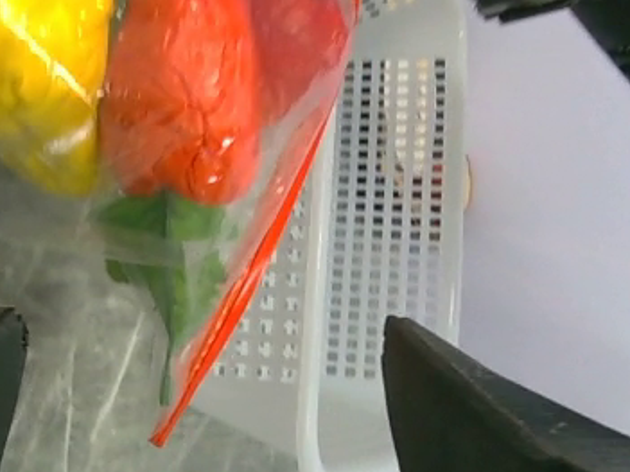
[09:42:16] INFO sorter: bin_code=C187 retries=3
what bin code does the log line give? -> the bin code is C187.
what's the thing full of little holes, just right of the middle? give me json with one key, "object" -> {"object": "white plastic basket"}
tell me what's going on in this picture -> a clear plastic bag with a red-orange edge, holding yellow, red and green things, is next to a white basket with holes, with dark gripper parts showing at the edges.
Tell me how much farther the gripper must advance to line up with the point near (x=189, y=26). No need to be exact. -> 6 centimetres
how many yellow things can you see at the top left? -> just one
